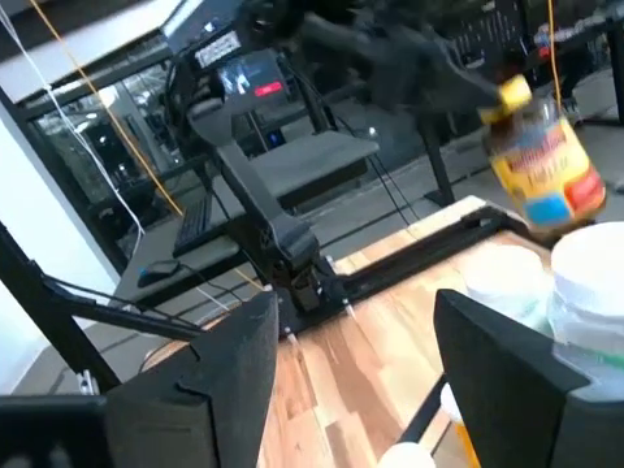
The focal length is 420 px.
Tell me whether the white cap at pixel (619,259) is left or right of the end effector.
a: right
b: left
a

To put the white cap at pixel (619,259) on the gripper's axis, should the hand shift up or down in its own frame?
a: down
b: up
a

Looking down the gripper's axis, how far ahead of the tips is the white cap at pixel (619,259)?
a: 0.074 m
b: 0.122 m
a

